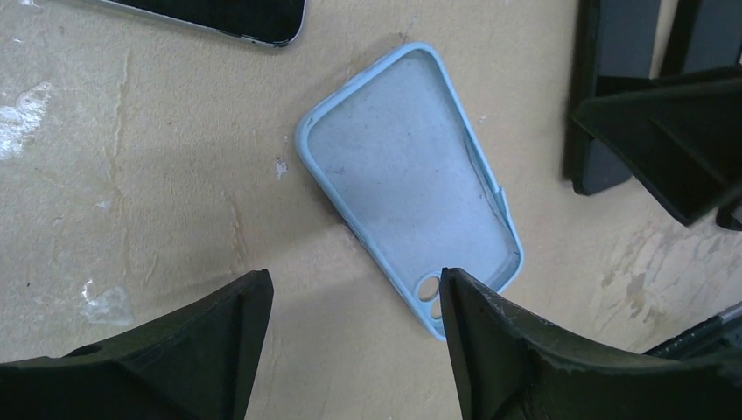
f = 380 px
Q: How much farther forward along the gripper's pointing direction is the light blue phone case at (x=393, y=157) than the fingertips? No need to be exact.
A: Approximately 2in.
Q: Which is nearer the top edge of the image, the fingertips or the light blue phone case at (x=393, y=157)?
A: The light blue phone case at (x=393, y=157).
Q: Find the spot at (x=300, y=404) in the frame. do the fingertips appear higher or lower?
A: Higher.
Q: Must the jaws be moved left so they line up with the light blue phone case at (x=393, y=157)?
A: no
